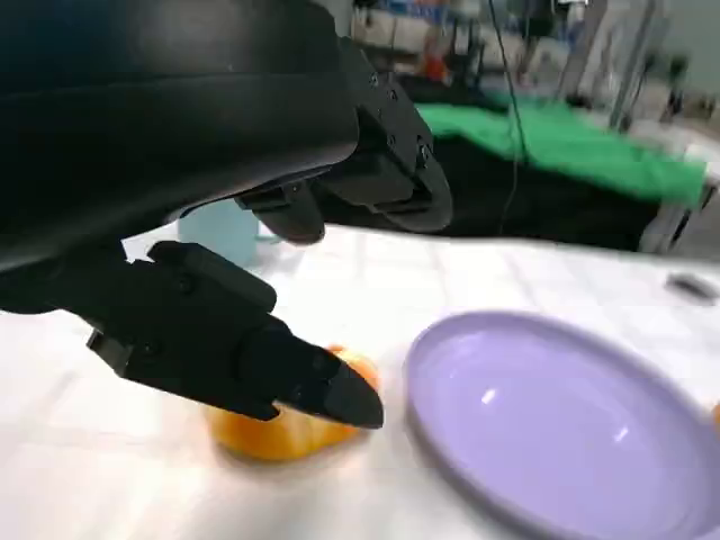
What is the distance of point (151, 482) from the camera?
0.221 m

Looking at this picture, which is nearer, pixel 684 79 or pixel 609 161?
pixel 609 161

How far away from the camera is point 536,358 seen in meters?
0.349

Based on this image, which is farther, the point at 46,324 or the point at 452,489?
the point at 46,324

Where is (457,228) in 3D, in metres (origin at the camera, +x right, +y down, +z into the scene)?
(0.158, -0.075, 0.772)

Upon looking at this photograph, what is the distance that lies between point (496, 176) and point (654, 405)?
0.515 meters

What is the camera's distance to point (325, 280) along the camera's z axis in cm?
42.8

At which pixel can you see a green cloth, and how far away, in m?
(563, 147), 0.764 m

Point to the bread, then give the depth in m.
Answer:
(276,432), 0.230 m

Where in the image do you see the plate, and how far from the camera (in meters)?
(563, 440), 0.285 meters

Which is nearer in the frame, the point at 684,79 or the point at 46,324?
the point at 46,324

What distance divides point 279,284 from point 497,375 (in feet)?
0.673

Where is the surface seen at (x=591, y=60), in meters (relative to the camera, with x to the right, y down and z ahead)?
(2.964, -2.799, 5.773)

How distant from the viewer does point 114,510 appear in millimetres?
206

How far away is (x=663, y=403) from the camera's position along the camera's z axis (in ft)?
1.007

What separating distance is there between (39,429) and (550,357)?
343 millimetres

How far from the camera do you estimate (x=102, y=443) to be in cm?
23.6

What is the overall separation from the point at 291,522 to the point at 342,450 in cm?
5.1

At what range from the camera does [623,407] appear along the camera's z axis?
1.040 feet

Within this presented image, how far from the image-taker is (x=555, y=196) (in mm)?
773
